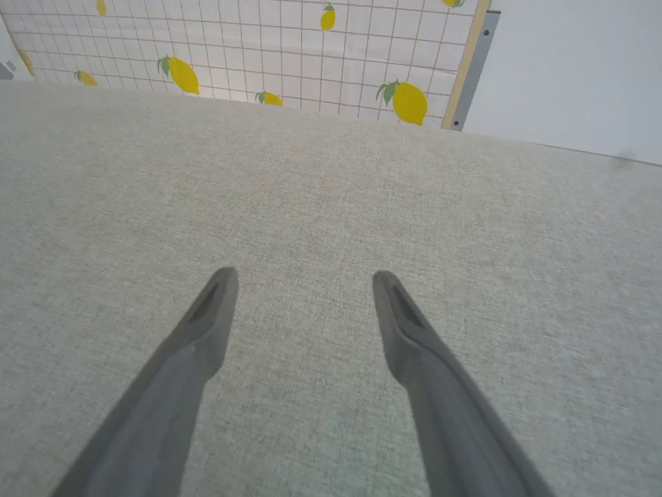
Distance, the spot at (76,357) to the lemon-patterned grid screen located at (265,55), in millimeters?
812
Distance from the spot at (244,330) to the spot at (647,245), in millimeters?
249
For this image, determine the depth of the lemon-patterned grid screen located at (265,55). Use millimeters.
772
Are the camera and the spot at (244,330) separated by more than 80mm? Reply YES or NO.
YES.
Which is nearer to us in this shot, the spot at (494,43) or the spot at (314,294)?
spot at (314,294)
